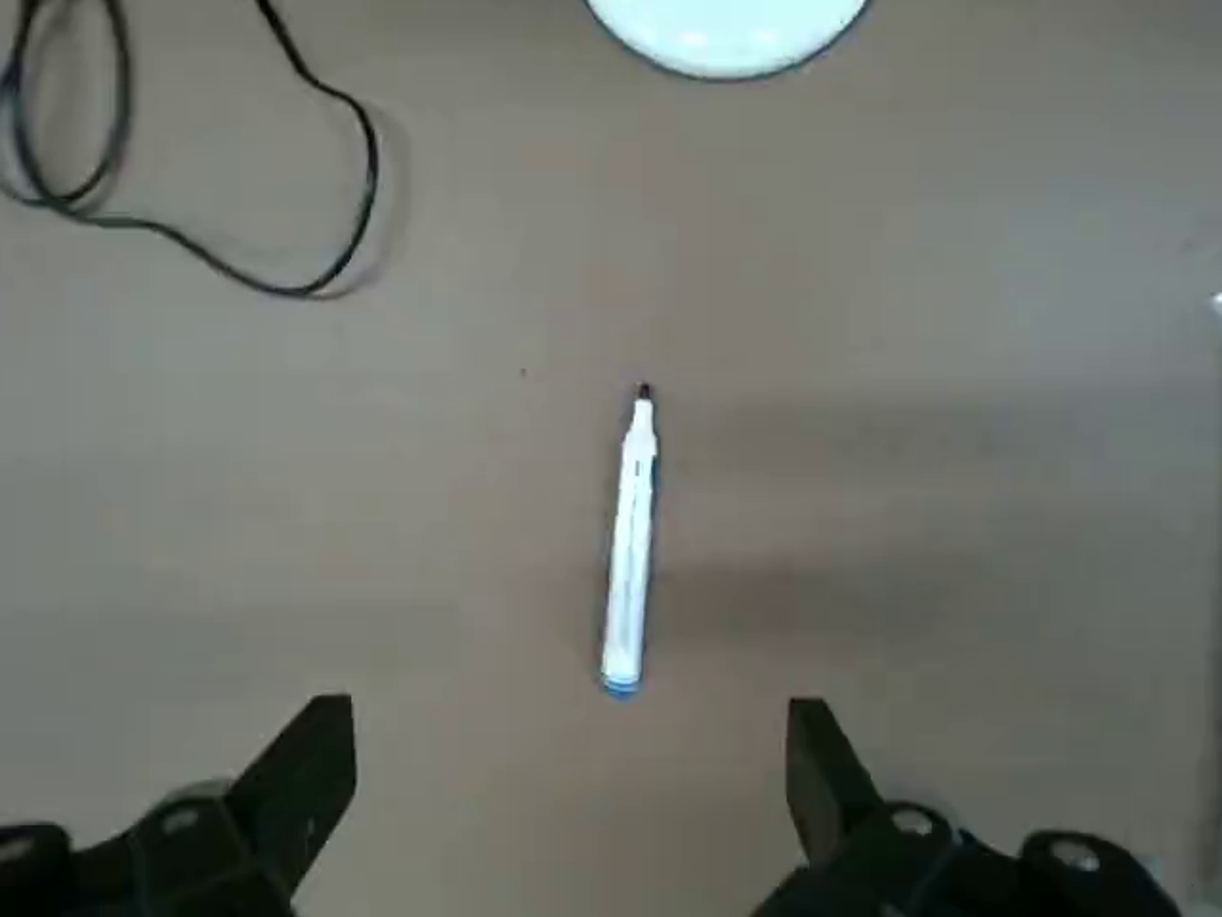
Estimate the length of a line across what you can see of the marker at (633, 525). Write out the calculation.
Actual span: about 14.0 cm
Edges: (619, 696), (645, 384)
Span in pixels = sqrt((645 - 619)^2 + (696 - 384)^2) = 313 px
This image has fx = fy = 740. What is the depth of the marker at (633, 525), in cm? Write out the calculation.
Distance = focal length * actual span / span in pixels = 740 * 14.0 / 313 = 33.1 cm
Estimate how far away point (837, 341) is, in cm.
31.9
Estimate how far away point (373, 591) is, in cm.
33.3
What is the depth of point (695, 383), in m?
0.322
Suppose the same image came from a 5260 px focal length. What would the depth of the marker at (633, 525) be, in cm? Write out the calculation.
Distance = focal length * actual span / span in pixels = 5260 * 14.0 / 313 = 235.3 cm
